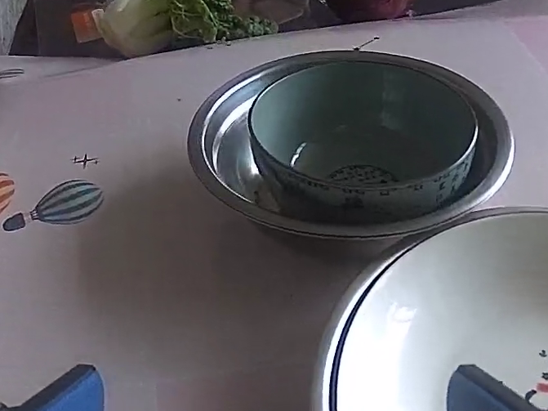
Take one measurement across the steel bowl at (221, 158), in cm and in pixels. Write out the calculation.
Actual size ~ 16.6 cm
Edge pixels: (191, 124), (509, 168)
Size in the image = sqrt((509 - 191)**2 + (168 - 124)**2) = 321 px
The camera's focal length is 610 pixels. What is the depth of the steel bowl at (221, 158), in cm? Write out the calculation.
Distance = focal length * actual size / size in the image = 610 * 16.6 / 321 = 31.5 cm
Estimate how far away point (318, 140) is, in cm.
34.1
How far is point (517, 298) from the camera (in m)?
0.26
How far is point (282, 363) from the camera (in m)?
0.26
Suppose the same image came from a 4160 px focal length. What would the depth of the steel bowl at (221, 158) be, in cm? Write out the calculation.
Distance = focal length * actual size / size in the image = 4160 * 16.6 / 321 = 215.1 cm
